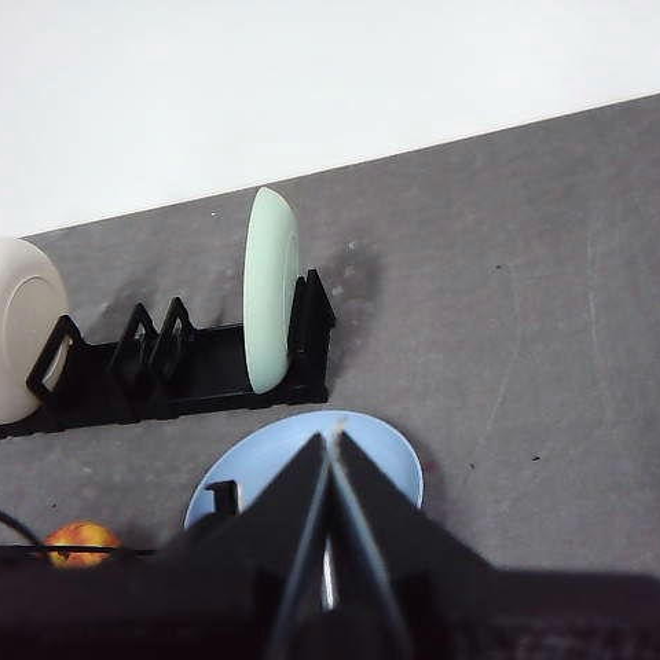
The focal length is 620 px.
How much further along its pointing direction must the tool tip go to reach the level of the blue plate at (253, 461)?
Approx. 14.5 in.

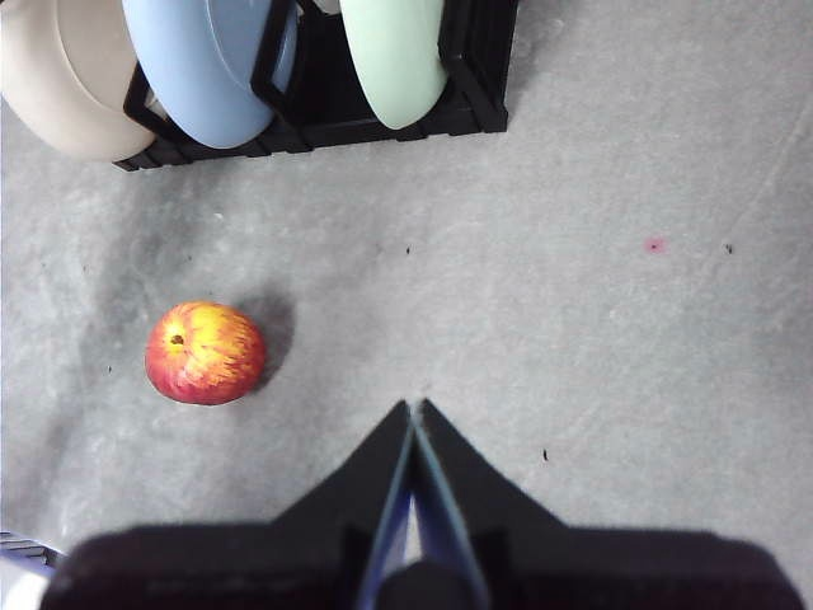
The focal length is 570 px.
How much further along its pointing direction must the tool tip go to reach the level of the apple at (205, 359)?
Approx. 8.8 in.

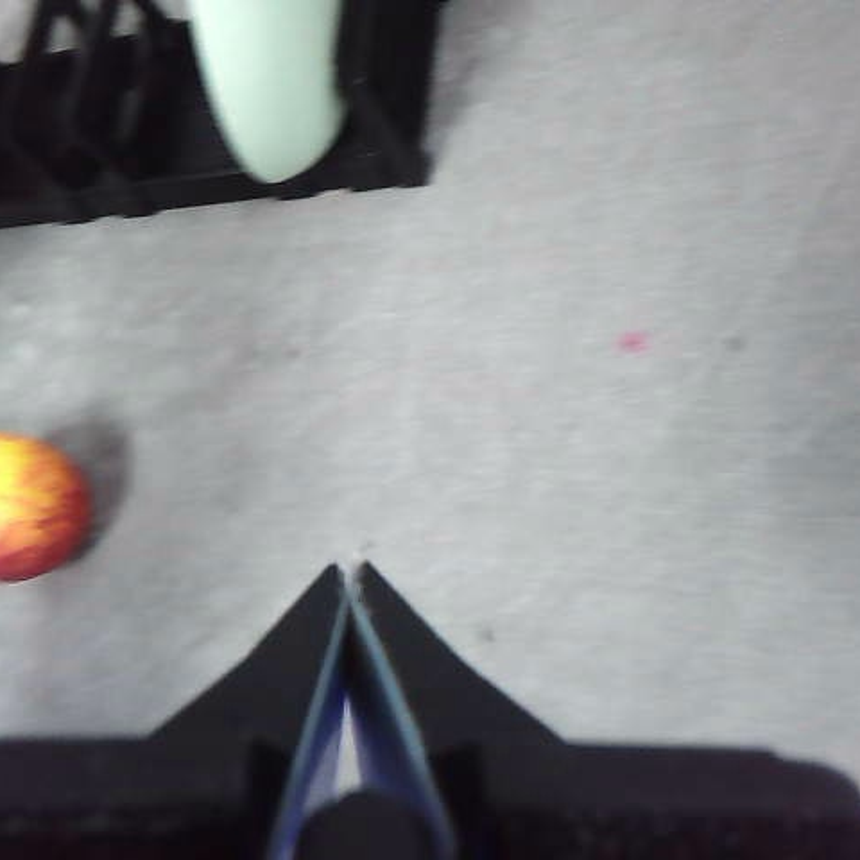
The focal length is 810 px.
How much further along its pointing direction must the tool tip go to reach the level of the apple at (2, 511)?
Approx. 8.6 in.

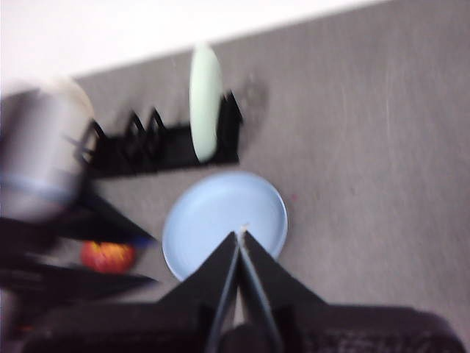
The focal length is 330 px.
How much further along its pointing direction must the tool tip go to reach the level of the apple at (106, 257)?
Approx. 11.8 in.

